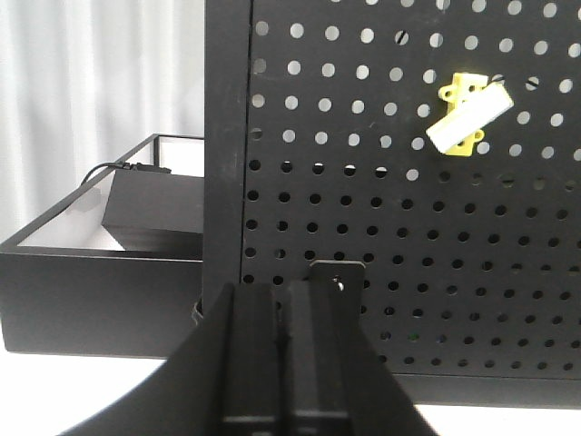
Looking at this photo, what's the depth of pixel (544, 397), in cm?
26.9 cm
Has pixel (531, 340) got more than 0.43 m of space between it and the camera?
no
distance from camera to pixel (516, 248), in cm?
23.6 cm
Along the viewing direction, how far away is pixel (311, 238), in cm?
23.4 cm
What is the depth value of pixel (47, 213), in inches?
13.4 in
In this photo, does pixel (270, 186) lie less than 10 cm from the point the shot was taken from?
no
